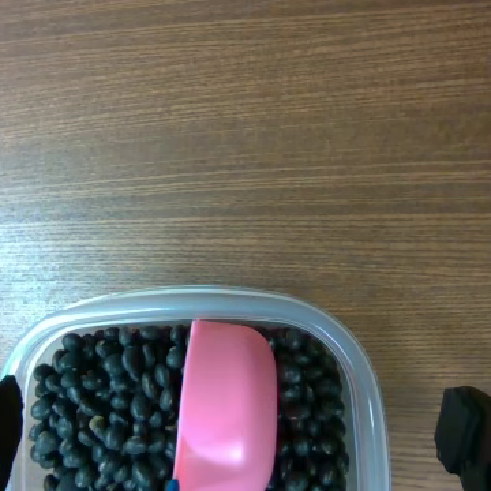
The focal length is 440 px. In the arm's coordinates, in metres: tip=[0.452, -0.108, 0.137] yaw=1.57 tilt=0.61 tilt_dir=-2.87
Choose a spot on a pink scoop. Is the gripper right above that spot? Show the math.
Pink scoop: pixel (228, 418)
Where the gripper would land: (272, 367)
Offset right in the picture ~ -0.014 m
Offset up in the picture ~ -0.016 m
Picture right, in the arm's axes = (cos(yaw), sin(yaw)) = (cos(1.57), sin(1.57)) = (0.001, 1.000)
Picture up, in the arm's axes = (-sin(yaw), cos(yaw)) = (-1.000, 0.001)
Move = offset right * picture right + offset up * picture up = -0.014 * (0.001, 1.000) + (-0.016) * (-1.000, 0.001) = (0.016, -0.014) m
Target = tip + move = (0.452, -0.108) + (0.016, -0.014) = (0.468, -0.122) m
Distance to move = sqrt(0.016**2 + (-0.014)**2) = 0.021 m
Lined up (within 0.02 m)? 0.021 >= 0.02, so no
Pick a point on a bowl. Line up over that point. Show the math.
Bowl: pixel (176, 304)
Where the gripper would land: (272, 367)
Offset right in the picture ~ -0.040 m
Offset up in the picture ~ 0.023 m
Picture right, in the arm's axes = (cos(yaw), sin(yaw)) = (cos(1.57), sin(1.57)) = (0.001, 1.000)
Picture up, in the arm's axes = (-sin(yaw), cos(yaw)) = (-1.000, 0.001)
Move = offset right * picture right + offset up * picture up = -0.040 * (0.001, 1.000) + 0.023 * (-1.000, 0.001) = (-0.023, -0.040) m
Target = tip + move = (0.452, -0.108) + (-0.023, -0.040) = (0.429, -0.148) m
Distance to move = sqrt((-0.023)**2 + (-0.040)**2) = 0.046 m
Lined up already (within 0.02 m)? 0.046 >= 0.02, so no
